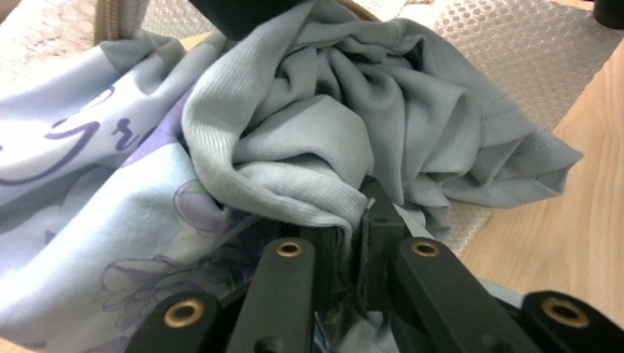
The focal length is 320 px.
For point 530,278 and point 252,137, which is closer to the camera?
point 252,137

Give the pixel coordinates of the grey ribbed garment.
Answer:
[353, 111]

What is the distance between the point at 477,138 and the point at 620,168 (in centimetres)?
14.6

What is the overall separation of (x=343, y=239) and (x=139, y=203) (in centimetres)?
4.9

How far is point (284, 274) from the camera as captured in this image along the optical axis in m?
0.060

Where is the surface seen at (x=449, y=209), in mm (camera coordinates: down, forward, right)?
(15, 151, 65)

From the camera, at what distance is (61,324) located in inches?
2.79

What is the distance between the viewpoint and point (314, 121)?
9.1 centimetres

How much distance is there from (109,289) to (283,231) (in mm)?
42

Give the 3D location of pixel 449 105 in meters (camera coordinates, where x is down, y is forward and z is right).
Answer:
(-0.026, 0.117, 0.050)

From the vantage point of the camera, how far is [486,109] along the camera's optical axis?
0.433 feet

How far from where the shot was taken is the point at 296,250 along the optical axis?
69 millimetres

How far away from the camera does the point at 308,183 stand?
79 millimetres

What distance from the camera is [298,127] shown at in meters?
0.088

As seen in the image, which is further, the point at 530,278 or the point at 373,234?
the point at 530,278

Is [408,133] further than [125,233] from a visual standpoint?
Yes

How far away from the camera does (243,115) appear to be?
8.3 centimetres

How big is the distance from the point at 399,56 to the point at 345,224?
8.6 centimetres
